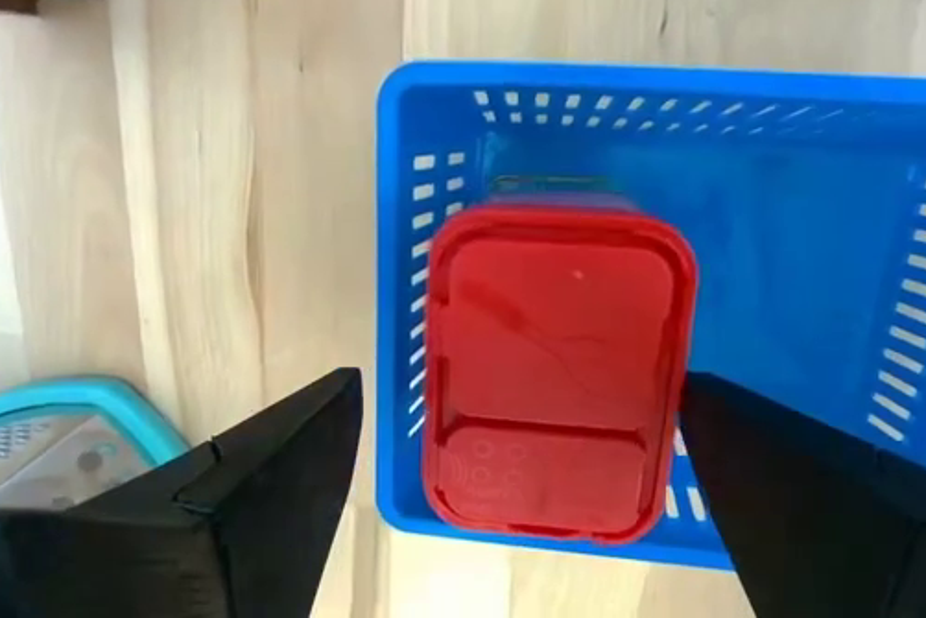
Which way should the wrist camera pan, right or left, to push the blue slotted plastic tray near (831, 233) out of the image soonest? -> Left.
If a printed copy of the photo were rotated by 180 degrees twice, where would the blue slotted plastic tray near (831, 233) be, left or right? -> Right.
